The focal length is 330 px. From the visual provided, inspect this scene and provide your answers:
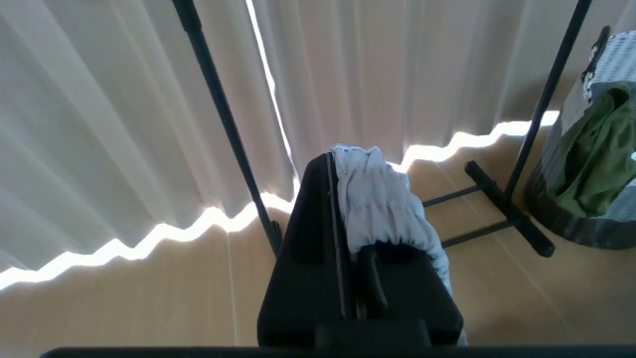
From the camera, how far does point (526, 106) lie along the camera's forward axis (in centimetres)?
113.1

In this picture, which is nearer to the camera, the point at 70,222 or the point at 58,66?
the point at 58,66

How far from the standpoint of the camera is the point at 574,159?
648 millimetres

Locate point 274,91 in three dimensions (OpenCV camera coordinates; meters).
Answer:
(-0.106, -0.236, 0.890)

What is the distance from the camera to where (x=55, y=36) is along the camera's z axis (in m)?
0.69

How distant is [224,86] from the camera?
85.8cm

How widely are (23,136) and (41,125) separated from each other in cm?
5.4

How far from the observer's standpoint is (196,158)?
961 mm

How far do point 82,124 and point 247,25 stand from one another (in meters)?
0.50

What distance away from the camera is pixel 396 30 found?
2.793ft

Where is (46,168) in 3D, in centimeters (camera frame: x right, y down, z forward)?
(-72.6, -2.3, 87.0)

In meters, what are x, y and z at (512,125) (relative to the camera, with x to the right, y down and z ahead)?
(0.732, -0.189, 1.171)

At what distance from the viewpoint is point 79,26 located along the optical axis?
68.2cm

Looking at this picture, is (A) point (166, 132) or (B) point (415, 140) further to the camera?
(B) point (415, 140)

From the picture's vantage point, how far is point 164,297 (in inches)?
38.03

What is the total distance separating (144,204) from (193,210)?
15.2 cm

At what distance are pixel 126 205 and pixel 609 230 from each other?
4.488 ft

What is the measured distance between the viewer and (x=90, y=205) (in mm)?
974

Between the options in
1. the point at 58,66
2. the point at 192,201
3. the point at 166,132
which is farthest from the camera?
the point at 192,201

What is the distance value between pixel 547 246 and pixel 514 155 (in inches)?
15.04

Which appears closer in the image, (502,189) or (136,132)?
(136,132)

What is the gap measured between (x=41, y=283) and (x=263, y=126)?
2.996 ft

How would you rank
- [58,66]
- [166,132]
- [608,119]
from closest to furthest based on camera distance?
[608,119]
[58,66]
[166,132]
